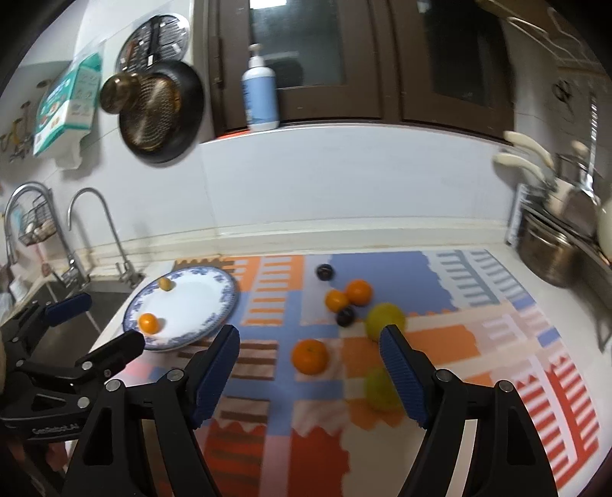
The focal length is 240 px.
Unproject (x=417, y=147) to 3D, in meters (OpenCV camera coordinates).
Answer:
(0.206, -0.221, 0.379)

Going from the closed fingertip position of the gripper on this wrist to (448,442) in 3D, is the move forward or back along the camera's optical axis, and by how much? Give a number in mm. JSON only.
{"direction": "back", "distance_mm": 88}

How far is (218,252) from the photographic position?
1.620 ft

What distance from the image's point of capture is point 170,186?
1.401ft

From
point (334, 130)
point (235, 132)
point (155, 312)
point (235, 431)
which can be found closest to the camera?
point (235, 431)

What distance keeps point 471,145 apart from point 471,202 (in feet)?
0.42

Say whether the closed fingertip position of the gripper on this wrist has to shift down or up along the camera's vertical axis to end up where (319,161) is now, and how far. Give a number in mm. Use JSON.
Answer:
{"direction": "up", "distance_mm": 223}

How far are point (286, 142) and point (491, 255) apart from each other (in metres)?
0.49

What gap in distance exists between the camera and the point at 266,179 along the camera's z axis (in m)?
0.43

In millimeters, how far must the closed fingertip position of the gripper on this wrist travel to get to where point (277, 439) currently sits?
144

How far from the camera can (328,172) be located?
41.8 cm

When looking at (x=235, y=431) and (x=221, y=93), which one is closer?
(x=235, y=431)

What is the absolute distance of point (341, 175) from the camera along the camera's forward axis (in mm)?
419

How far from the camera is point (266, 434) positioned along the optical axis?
0.599 feet

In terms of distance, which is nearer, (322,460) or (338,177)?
(322,460)

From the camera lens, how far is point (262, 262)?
1.484 ft

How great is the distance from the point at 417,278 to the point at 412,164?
0.22 meters

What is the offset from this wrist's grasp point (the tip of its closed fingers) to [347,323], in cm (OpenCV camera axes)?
(4.8, 4.1, 16.6)

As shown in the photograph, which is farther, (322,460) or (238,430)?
(238,430)

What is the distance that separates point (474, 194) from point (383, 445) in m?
0.51

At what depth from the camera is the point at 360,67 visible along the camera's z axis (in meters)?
0.35

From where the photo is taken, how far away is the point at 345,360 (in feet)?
0.84

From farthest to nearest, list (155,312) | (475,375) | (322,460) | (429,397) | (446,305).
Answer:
(155,312) → (446,305) → (475,375) → (322,460) → (429,397)

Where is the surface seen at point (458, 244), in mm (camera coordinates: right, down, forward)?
(342, -42, 464)

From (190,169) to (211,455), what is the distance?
47.8cm

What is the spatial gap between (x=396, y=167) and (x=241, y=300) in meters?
0.37

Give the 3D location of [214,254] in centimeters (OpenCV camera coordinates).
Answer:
(-21.2, -2.0, 49.6)
